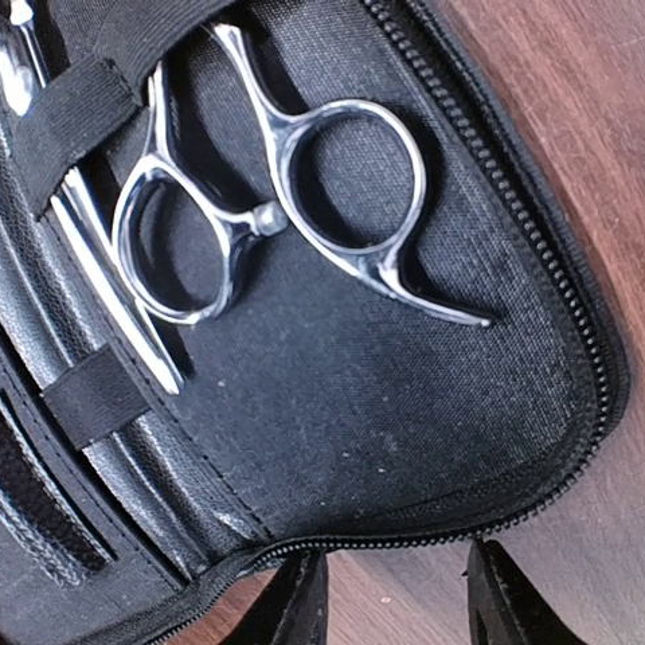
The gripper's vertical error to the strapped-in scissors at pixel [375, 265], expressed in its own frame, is 0.066 meters up.
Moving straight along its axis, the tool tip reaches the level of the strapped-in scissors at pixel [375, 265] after 0.005 meters.
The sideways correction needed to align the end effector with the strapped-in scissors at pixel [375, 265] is 0.004 meters left.
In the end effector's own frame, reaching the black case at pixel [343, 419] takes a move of 0.010 meters left, 0.037 meters up and 0.006 meters forward.
